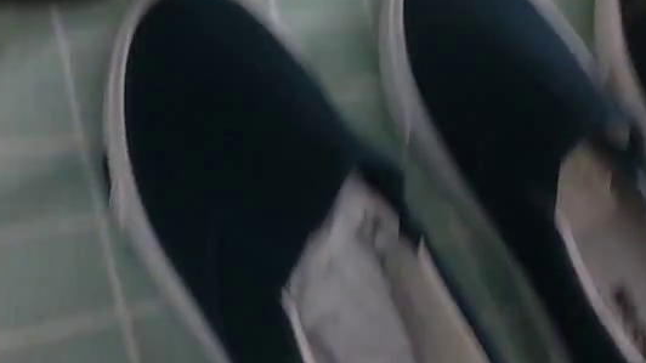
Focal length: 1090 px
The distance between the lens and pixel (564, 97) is 47.1 cm.
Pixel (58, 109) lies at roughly 49.5 cm from the camera.
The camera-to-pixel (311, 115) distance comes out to 43.6 cm.
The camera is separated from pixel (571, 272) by 43.7 cm.
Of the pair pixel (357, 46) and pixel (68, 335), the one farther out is pixel (357, 46).
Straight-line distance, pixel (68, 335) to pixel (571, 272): 20.0 cm.
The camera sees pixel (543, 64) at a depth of 48.5 cm.
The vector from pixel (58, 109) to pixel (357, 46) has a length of 15.0 cm.
